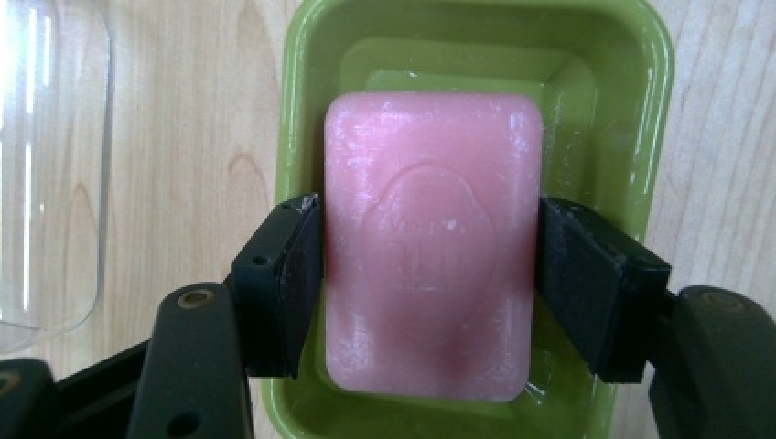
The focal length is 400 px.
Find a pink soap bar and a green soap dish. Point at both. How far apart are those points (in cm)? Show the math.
Pink soap bar: pixel (434, 152), depth: about 7.7 cm
Green soap dish: pixel (577, 53), depth: about 10.5 cm
Gap in the image plane: about 5.2 cm
Depth gap = 10.5 - 7.7 = 2.8 cm
Distance = sqrt(gap in the image plane^2 + depth gap^2) = sqrt(5.2^2 + 2.8^2) = 5.9 cm
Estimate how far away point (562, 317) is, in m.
0.08
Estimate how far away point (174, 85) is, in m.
0.14
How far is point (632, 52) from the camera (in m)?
0.09
